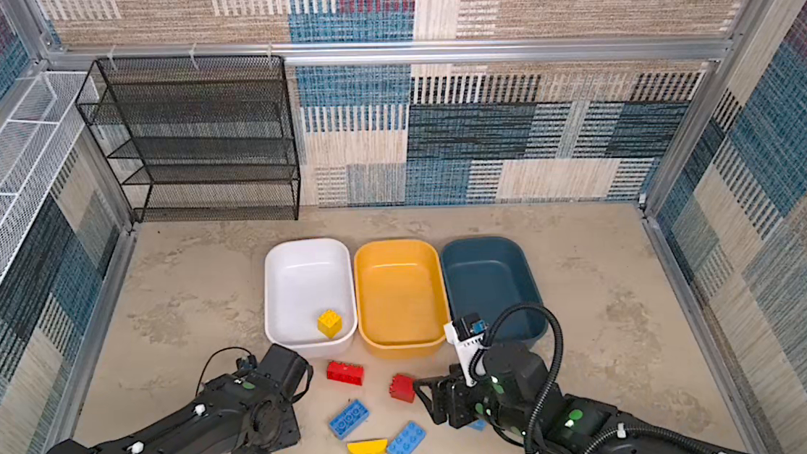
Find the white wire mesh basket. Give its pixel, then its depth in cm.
(50, 116), 91.2 cm
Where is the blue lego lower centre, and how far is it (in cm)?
(410, 438), 88.7 cm
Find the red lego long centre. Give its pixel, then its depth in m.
(336, 371), 0.954 m
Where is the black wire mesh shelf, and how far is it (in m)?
(185, 137), 1.122 m
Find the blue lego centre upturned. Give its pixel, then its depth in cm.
(351, 417), 90.8 cm
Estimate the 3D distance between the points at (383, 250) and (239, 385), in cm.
48.3
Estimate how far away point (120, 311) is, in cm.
108.7
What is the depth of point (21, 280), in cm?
89.6
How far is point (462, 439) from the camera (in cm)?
90.5
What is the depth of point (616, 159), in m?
1.185
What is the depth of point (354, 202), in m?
1.260
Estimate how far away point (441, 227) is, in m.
1.204
